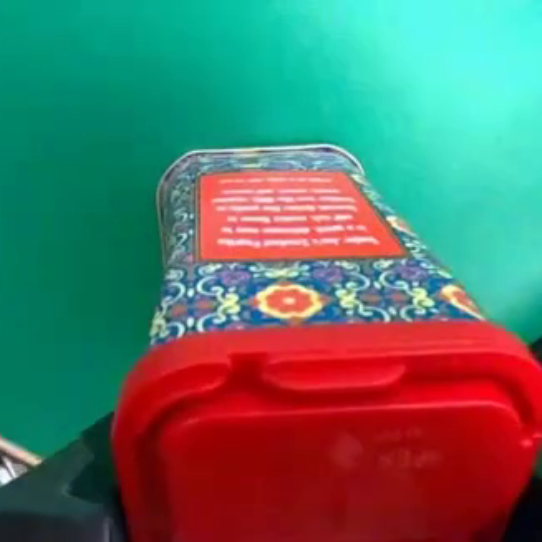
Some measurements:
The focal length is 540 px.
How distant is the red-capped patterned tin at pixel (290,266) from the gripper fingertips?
about 45 mm
